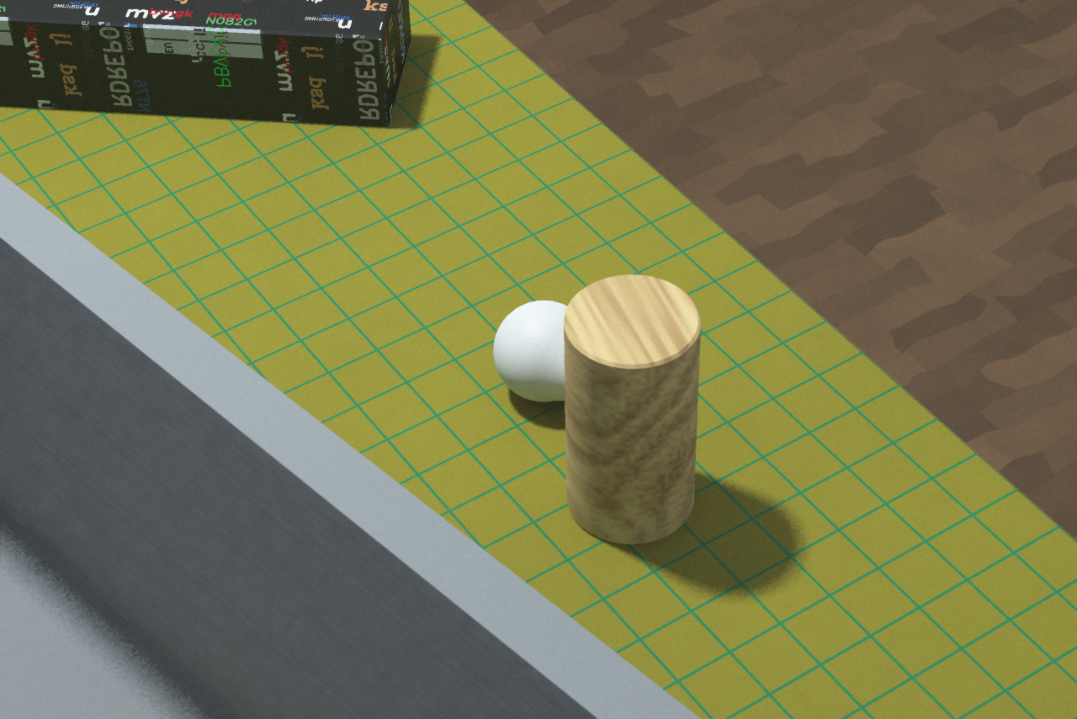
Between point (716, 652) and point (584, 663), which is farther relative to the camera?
point (716, 652)

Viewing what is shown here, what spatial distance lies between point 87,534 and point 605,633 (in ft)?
0.430

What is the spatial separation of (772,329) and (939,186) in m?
1.372

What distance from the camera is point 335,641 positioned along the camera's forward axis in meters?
0.476

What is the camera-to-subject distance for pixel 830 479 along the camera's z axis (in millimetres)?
606

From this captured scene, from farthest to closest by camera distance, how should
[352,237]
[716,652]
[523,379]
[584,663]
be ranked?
[352,237]
[523,379]
[716,652]
[584,663]

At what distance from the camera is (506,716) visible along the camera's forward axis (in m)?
0.431

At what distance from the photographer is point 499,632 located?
16.44 inches

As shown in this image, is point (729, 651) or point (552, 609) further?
point (729, 651)

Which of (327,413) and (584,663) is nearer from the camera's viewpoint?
(584,663)

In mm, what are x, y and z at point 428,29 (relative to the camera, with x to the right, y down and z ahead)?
(-37, -110, 756)

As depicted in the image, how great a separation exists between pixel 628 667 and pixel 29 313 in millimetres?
177

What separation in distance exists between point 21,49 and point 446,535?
0.339 meters

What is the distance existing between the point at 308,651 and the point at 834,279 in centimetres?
144.6

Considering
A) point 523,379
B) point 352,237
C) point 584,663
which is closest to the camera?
point 584,663

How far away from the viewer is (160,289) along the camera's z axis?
66.6 centimetres

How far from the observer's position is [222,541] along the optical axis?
1.624 feet

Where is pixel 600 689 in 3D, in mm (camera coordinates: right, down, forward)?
(11, 59, 408)

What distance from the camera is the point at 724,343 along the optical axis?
2.116 ft

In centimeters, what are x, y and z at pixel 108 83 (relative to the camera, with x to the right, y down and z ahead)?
(-13.6, -8.7, 71.9)

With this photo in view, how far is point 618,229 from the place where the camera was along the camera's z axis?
681 mm

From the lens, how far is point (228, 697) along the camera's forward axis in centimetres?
54.5

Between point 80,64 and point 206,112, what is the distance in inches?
1.65
